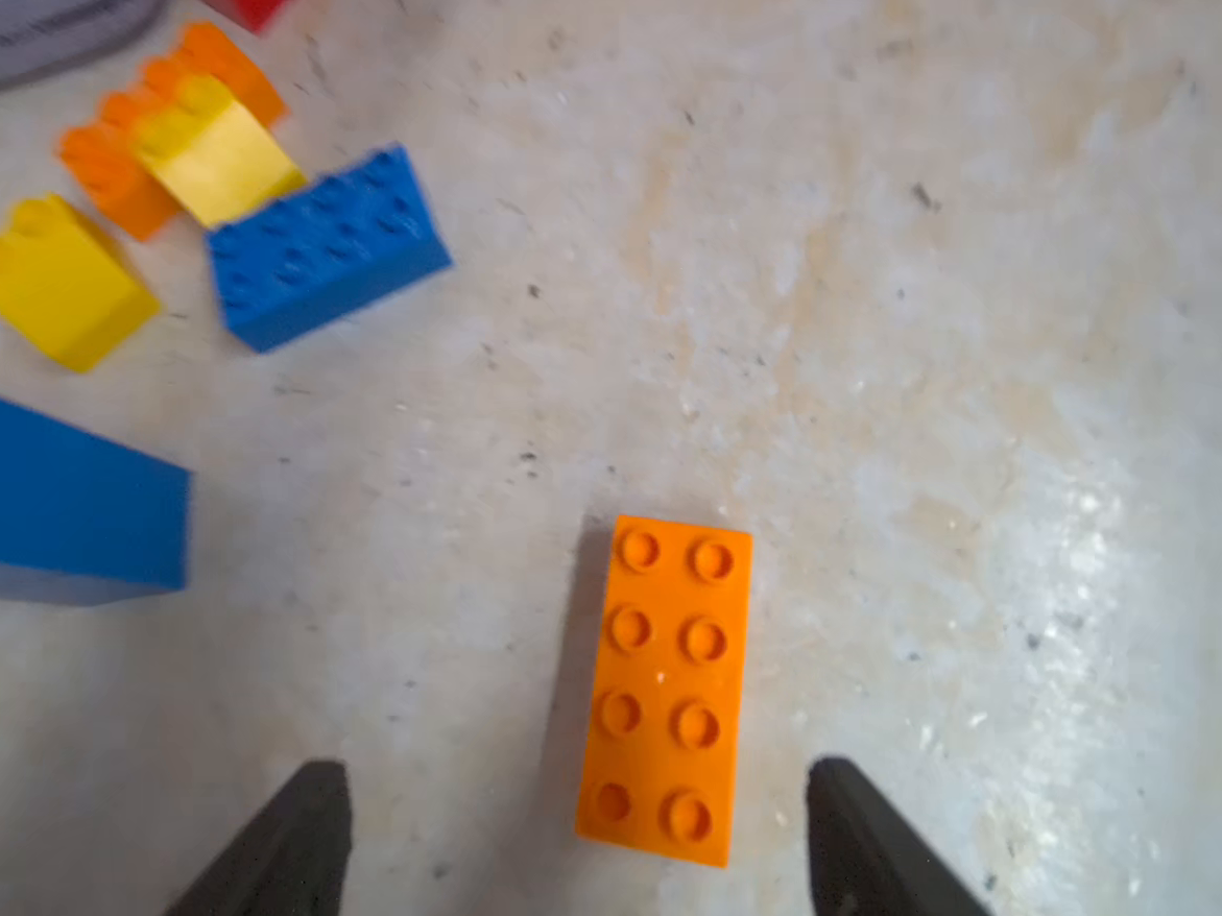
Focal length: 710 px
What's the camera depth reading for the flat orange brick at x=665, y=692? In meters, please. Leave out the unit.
0.149
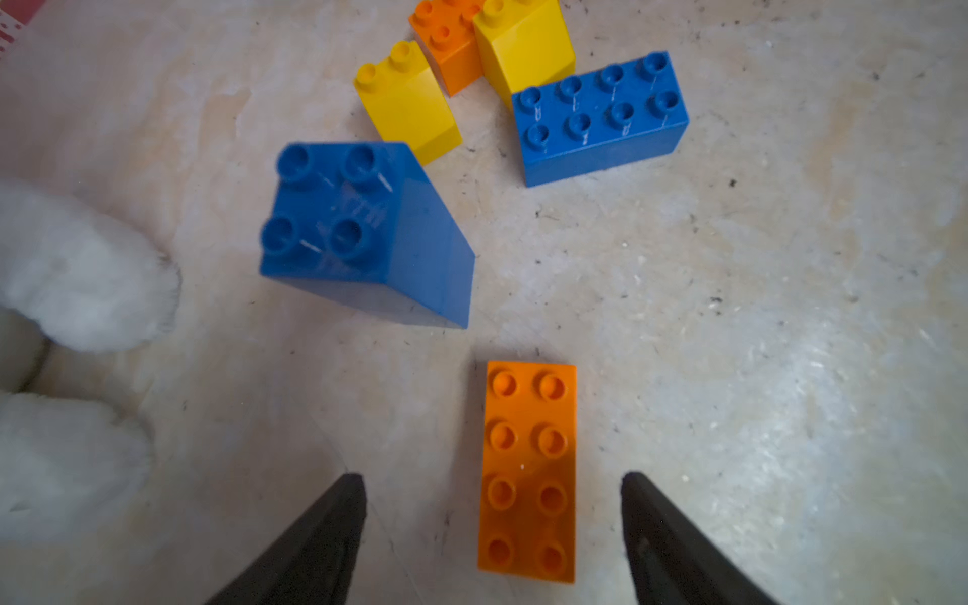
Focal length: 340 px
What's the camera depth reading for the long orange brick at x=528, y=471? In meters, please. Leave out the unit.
0.115
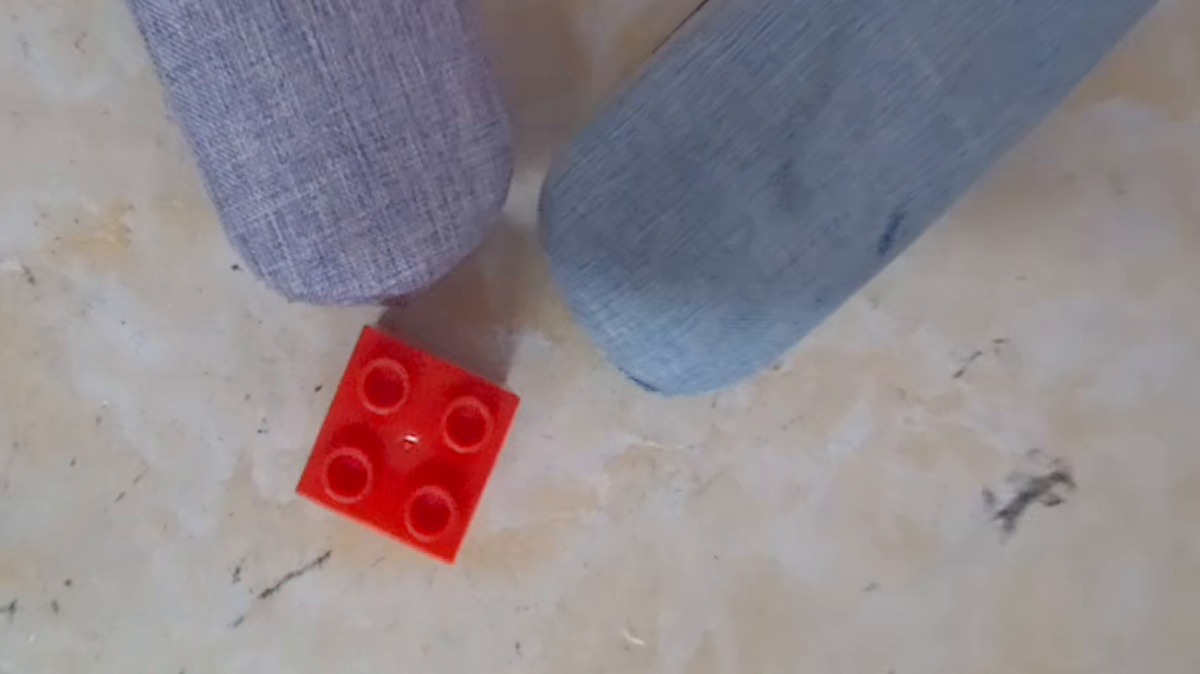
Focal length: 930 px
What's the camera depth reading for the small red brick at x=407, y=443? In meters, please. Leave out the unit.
0.172
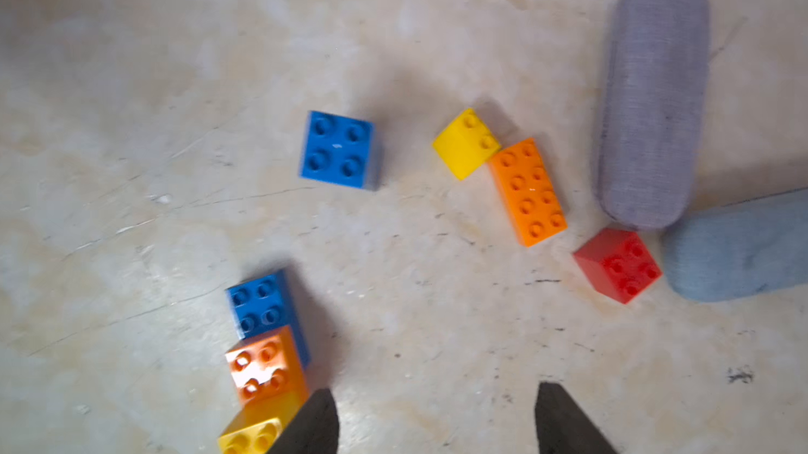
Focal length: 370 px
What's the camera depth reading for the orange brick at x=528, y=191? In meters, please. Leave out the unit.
0.250
